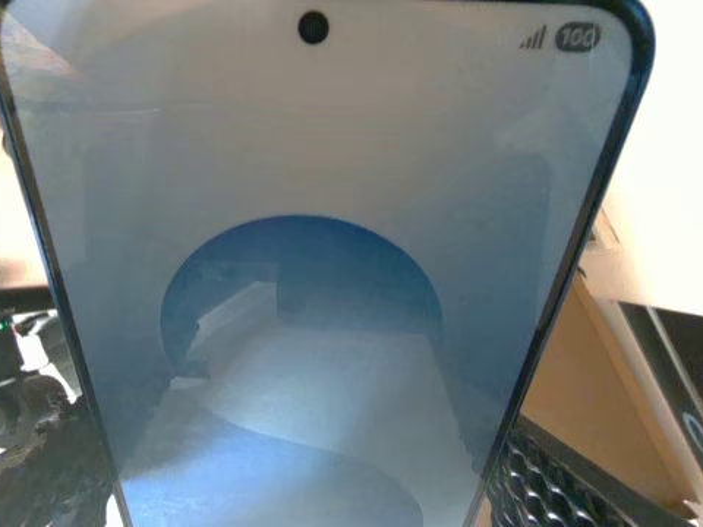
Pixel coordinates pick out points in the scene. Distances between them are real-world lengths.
Report the point-to-point distance between pixel (624, 475) and pixel (207, 314). Answer in a sentence.
A string stretched from pixel (624, 475) to pixel (207, 314) would measure 110.1cm.
Pixel (182, 448) and pixel (232, 173): which is further from the camera? Answer in a sentence.
As for pixel (182, 448) and pixel (232, 173), the farther away is pixel (182, 448).
Check which of pixel (624, 475) and pixel (199, 420) is farther from the camera. Answer in a sentence.
In this photo, of pixel (624, 475) and pixel (199, 420), the more distant one is pixel (624, 475).
What distance is there between pixel (199, 420) and pixel (232, 173)? Answer in a sentence.
The real-world distance between pixel (199, 420) and pixel (232, 173) is approximately 4.4cm.
Next, the distance between pixel (30, 119) and pixel (182, 448). Tell me briefly.
Straight-line distance, pixel (30, 119) to pixel (182, 448): 5.9cm.
How far off is pixel (602, 372) from whoever took this picture? Answer in a sentence.
Pixel (602, 372) sits 95.9cm from the camera.
Need depth of pixel (207, 314) from the camera. Answer in a sentence.
In this image, the depth of pixel (207, 314) is roughly 6.9cm.
What's the range from the camera to pixel (30, 119)? Answer in a sentence.
From where the picture was taken, pixel (30, 119) is about 5.4cm away.
